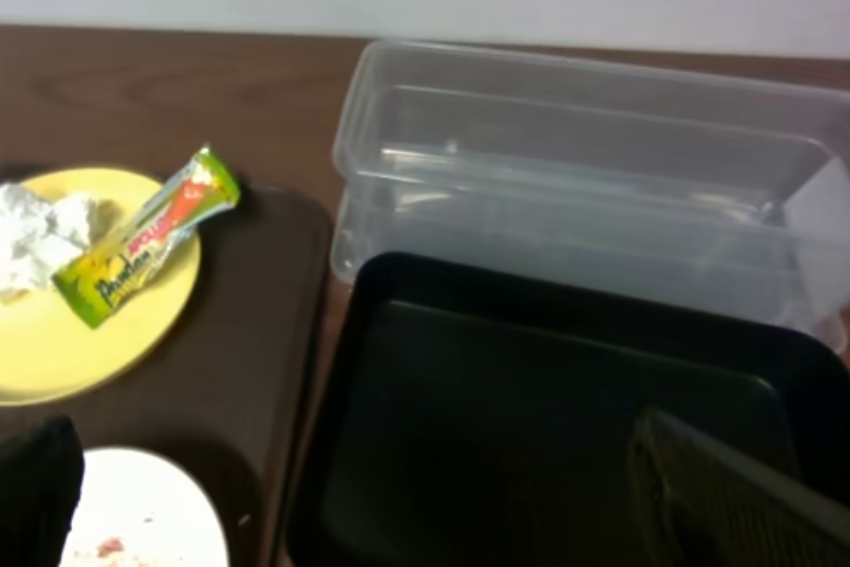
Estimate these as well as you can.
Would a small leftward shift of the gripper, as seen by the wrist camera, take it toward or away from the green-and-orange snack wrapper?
toward
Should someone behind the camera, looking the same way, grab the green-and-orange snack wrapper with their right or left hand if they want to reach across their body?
right
